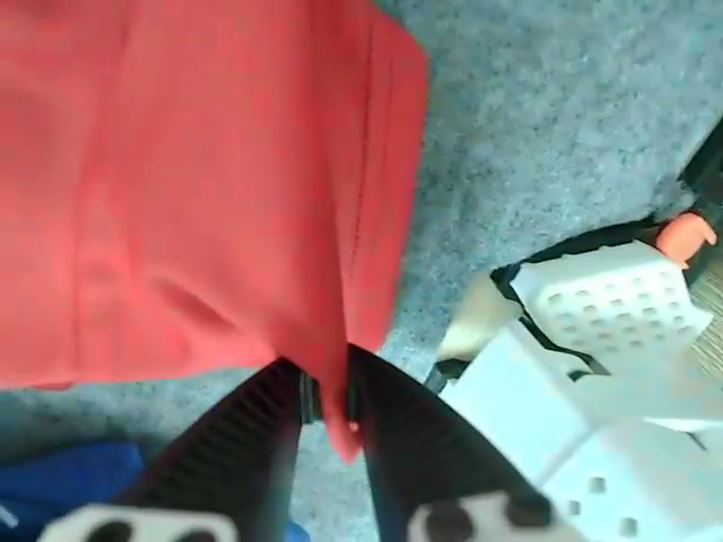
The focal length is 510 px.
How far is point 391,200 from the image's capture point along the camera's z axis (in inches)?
5.76

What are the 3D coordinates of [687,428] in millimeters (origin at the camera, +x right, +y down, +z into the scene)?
(100, 47, 155)

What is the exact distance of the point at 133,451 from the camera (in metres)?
0.172

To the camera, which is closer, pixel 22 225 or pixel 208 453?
pixel 208 453

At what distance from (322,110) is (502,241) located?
8.3 cm

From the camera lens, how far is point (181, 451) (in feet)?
0.298

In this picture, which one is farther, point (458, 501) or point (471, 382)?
point (471, 382)

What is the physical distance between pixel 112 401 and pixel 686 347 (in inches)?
8.49

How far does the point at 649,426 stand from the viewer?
0.147 meters

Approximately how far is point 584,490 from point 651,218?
102 millimetres

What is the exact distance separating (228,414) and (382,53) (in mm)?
92

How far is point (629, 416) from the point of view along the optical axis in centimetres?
14.9

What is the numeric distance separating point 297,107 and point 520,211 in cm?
8.8

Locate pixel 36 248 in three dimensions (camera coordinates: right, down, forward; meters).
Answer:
(-0.082, -0.006, 0.130)

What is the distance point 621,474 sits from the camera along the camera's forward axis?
0.134 metres

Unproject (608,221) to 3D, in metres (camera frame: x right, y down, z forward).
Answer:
(0.089, -0.018, 0.183)

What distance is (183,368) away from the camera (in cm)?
15.4

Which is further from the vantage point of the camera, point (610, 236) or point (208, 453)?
point (610, 236)

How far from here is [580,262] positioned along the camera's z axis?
17.9cm

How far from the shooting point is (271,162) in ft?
0.398

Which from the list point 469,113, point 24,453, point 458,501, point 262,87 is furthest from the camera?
point 24,453

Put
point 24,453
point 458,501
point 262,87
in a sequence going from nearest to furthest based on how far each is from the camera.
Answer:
point 458,501
point 262,87
point 24,453
